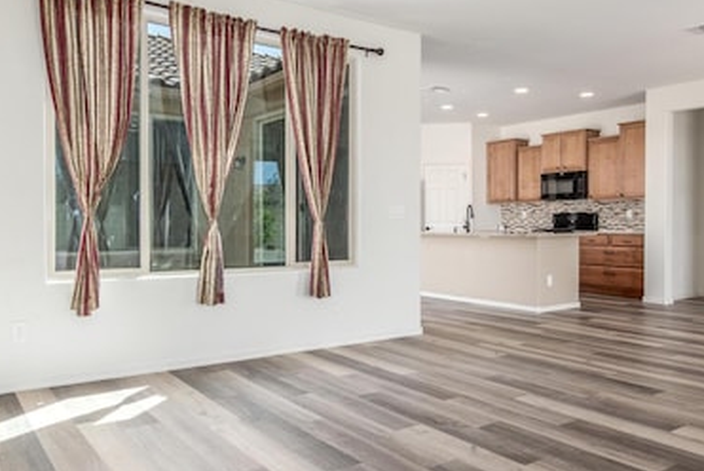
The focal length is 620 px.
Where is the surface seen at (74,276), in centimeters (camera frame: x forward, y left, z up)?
(393, 178, -26)

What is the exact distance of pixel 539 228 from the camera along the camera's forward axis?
34.5ft

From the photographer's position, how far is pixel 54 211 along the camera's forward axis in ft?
12.8

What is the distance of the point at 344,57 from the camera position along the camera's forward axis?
5.15 meters

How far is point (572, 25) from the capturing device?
18.2 feet

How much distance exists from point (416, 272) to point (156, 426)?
308 centimetres

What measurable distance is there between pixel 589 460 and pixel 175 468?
181 centimetres

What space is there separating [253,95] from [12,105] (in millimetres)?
1724

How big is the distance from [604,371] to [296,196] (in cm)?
266

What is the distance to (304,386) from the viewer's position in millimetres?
3965

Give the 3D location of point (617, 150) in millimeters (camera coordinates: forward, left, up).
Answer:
(9055, -3867, 1235)

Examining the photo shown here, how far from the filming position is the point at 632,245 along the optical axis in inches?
337

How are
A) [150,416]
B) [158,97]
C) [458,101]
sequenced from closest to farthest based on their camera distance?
[150,416] → [158,97] → [458,101]

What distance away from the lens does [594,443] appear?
9.79ft

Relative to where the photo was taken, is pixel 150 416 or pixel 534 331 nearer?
pixel 150 416

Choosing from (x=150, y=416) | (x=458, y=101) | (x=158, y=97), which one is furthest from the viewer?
(x=458, y=101)

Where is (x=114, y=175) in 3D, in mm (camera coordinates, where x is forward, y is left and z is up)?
(4127, 1596, 403)

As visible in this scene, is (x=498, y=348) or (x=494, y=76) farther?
(x=494, y=76)

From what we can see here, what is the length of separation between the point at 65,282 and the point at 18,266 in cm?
29

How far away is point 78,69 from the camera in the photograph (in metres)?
3.84

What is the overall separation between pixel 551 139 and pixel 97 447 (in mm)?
8682

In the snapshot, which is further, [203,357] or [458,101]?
[458,101]

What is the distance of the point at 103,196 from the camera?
13.3 ft
